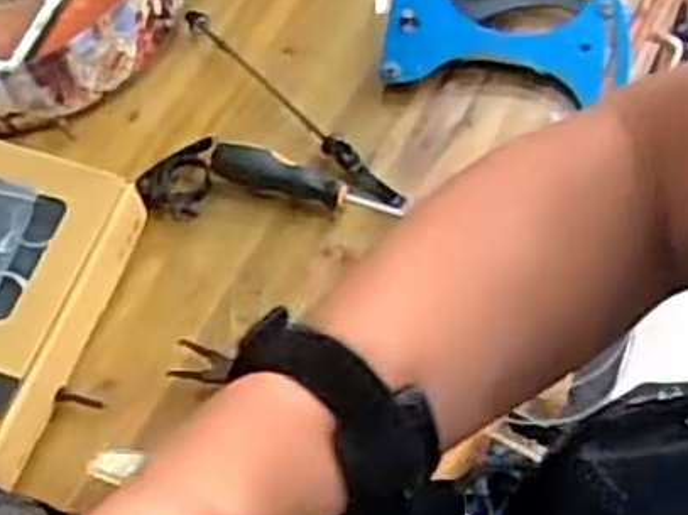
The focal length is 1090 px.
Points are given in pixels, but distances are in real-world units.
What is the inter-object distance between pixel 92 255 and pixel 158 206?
68mm

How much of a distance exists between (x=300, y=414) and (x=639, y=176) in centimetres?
15.7

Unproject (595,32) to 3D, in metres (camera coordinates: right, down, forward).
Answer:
(0.208, -0.186, 0.889)

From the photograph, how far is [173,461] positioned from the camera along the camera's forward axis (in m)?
0.302

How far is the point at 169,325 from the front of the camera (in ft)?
2.627

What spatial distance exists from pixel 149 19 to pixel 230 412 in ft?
2.010

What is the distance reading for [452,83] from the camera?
886 mm

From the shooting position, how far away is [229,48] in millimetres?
884

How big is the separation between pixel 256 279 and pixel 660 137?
47.0cm

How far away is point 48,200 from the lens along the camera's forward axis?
2.525 ft

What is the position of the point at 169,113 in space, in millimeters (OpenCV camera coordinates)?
(-145, -120, 904)

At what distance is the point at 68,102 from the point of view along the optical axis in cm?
85.8

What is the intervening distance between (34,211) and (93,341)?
3.97 inches

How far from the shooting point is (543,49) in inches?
34.73

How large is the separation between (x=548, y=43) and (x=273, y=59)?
0.227 meters

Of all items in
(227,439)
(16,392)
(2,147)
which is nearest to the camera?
(227,439)

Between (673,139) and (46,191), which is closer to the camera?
(673,139)

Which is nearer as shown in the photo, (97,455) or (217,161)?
(97,455)

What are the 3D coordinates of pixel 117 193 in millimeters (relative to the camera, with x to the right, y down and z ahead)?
(-164, -47, 792)

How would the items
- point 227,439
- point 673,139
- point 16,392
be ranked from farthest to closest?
point 16,392
point 673,139
point 227,439

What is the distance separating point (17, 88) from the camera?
821 mm

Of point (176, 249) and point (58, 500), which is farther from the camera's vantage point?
point (176, 249)

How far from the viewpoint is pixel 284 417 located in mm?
315
